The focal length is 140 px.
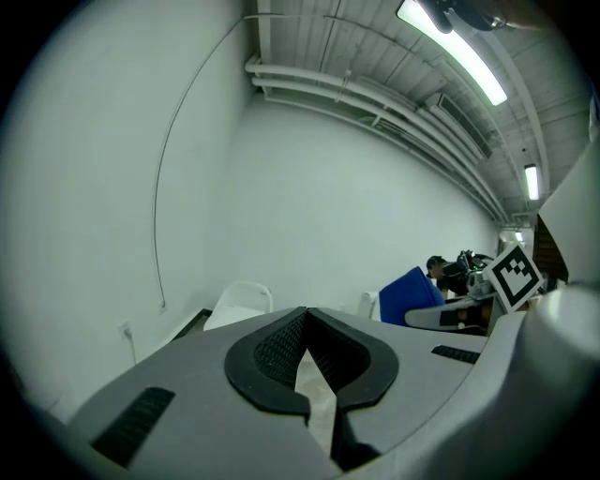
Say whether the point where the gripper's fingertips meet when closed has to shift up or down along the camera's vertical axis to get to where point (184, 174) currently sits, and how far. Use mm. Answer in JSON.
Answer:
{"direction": "up", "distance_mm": 503}

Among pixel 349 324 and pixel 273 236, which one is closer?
pixel 349 324

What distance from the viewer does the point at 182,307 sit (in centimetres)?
94.9

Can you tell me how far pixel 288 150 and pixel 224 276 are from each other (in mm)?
1502

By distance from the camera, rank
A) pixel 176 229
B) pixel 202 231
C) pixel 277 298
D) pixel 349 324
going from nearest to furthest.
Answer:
pixel 349 324, pixel 176 229, pixel 202 231, pixel 277 298

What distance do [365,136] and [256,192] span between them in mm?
1477

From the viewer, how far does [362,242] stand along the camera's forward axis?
1506mm

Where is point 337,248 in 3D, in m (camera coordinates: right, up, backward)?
(0.393, -0.117, -1.486)

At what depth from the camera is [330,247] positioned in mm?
1478

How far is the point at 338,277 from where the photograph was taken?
1.506 meters

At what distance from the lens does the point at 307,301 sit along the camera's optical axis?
1.487m

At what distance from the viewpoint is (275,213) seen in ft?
4.595

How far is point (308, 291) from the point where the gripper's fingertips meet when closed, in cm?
147.2

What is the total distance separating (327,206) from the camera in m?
1.446

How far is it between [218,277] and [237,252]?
1.179 feet

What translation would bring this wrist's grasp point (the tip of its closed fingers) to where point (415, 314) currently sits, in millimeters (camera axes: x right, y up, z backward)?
(149, -52, -38)

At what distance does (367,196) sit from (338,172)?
0.419 m

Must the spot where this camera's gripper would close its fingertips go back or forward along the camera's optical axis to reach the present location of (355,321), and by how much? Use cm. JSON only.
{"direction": "back", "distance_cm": 2.7}

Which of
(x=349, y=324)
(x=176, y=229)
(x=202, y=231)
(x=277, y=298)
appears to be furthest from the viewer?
(x=277, y=298)

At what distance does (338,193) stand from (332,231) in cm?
41.1

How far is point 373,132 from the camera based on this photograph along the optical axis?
4.754 feet

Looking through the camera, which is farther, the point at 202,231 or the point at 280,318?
the point at 202,231

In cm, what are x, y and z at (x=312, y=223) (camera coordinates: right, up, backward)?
(11.6, 14.9, -144.4)

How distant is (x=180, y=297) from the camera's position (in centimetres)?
93.3

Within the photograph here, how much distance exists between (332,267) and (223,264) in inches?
45.83

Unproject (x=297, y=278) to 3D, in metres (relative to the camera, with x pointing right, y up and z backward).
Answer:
(-0.040, -0.435, -1.465)

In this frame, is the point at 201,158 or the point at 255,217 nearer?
the point at 201,158
